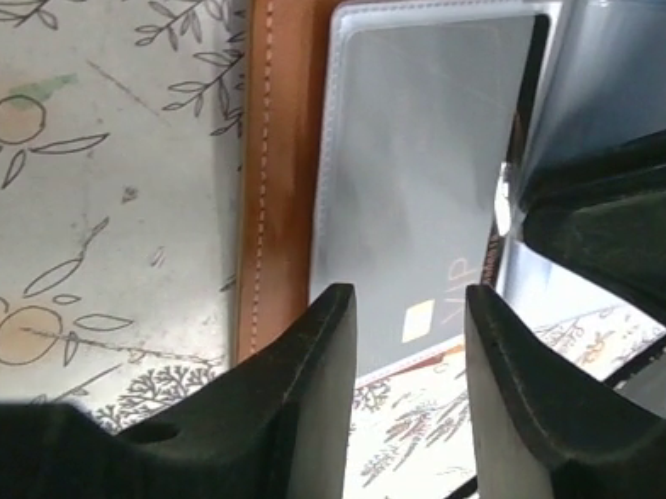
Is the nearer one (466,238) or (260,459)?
(260,459)

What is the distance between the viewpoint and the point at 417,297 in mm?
176

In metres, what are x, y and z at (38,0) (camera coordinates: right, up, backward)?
(-0.044, 0.038, -0.113)

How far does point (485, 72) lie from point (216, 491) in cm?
12.1

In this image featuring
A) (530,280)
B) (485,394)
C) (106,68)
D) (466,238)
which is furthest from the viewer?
(530,280)

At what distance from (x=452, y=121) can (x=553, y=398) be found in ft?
0.272

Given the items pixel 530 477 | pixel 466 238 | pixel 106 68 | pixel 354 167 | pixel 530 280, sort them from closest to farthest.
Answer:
pixel 530 477 → pixel 106 68 → pixel 354 167 → pixel 466 238 → pixel 530 280

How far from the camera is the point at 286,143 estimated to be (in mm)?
140

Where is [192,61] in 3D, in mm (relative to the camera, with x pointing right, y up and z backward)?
(-24, 33, -129)

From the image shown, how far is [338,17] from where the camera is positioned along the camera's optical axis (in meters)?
0.129

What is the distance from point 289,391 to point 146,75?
6.5 cm

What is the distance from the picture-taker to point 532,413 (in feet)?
0.256

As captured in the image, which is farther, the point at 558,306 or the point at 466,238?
the point at 558,306

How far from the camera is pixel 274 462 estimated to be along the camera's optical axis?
0.219ft

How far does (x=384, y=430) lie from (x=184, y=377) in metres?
0.070

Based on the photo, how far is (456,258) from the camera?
17.5 centimetres

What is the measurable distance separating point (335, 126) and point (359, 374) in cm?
6.6

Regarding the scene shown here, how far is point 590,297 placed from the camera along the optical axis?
0.722ft

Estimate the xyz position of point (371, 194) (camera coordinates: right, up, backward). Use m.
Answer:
(0.008, 0.012, -0.153)

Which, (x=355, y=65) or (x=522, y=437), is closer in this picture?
(x=522, y=437)

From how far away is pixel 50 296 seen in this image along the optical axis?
140 mm

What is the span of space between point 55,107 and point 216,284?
0.050 m

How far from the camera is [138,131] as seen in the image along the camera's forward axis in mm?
131
